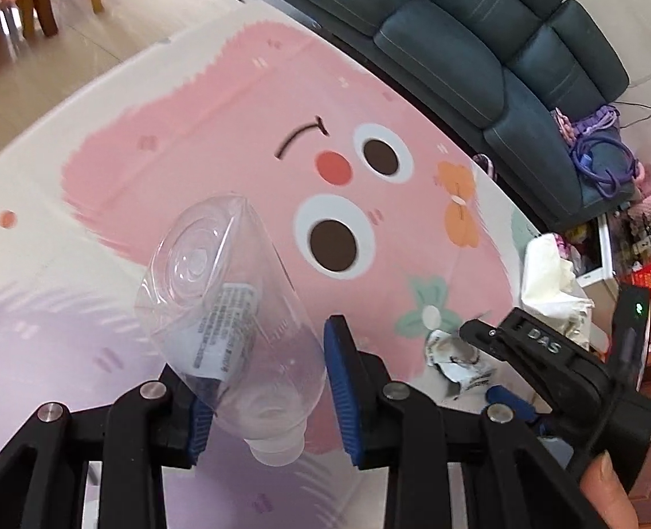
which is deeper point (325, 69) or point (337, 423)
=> Point (325, 69)
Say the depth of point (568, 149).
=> 139.2cm
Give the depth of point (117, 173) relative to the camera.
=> 20.8cm
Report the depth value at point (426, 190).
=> 34.1cm
